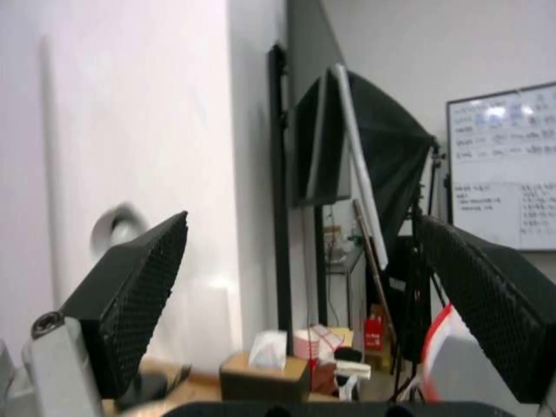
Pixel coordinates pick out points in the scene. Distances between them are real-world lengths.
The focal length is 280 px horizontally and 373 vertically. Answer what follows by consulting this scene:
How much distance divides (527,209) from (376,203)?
1.588 m

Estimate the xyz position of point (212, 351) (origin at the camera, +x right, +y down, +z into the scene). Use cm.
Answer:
(-20.6, 33.0, 87.0)

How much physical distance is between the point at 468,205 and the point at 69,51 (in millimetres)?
2582

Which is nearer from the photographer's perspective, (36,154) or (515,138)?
(36,154)

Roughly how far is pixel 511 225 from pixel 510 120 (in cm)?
57.3

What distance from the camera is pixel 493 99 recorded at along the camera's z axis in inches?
81.91

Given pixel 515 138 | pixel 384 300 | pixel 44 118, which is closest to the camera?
pixel 44 118

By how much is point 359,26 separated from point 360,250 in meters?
1.567

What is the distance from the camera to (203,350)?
0.885m

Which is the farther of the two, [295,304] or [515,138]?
[515,138]

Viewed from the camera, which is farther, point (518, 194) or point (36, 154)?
point (518, 194)

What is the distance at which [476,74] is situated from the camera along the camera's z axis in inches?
87.53

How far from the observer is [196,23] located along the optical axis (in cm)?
89.7

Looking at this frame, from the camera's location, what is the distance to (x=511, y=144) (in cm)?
203.0

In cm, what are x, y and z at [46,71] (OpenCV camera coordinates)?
(-100.8, -44.9, 121.1)

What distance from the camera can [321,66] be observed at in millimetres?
1061

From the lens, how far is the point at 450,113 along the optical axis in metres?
2.197

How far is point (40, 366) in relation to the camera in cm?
6.3

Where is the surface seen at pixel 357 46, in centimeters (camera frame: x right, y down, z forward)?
(74.4, -115.4, 264.1)

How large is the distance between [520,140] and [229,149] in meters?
2.232

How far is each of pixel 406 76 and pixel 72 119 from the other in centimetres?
243.7

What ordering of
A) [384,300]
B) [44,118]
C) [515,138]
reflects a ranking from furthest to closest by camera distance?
[384,300] > [515,138] > [44,118]

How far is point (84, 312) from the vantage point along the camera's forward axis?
0.073 metres
